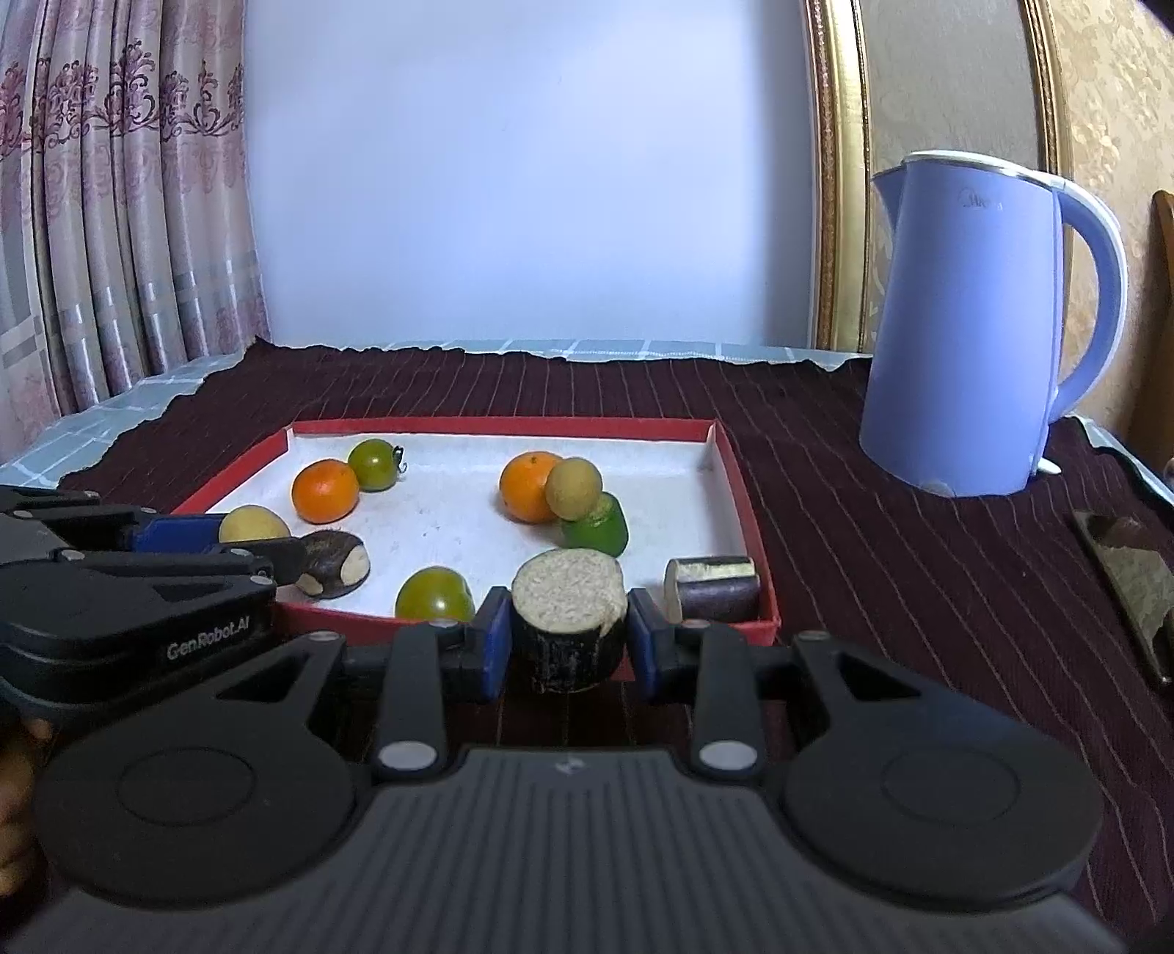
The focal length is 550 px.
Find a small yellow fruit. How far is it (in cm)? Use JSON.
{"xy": [574, 486], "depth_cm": 25.3}
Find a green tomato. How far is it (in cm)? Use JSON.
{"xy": [376, 464], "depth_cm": 33.8}
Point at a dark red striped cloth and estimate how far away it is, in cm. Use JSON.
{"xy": [881, 588], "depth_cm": 23.6}
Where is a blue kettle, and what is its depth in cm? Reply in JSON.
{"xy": [962, 331], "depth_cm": 27.5}
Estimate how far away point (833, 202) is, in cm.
61.9
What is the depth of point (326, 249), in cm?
104.5
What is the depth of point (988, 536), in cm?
25.4
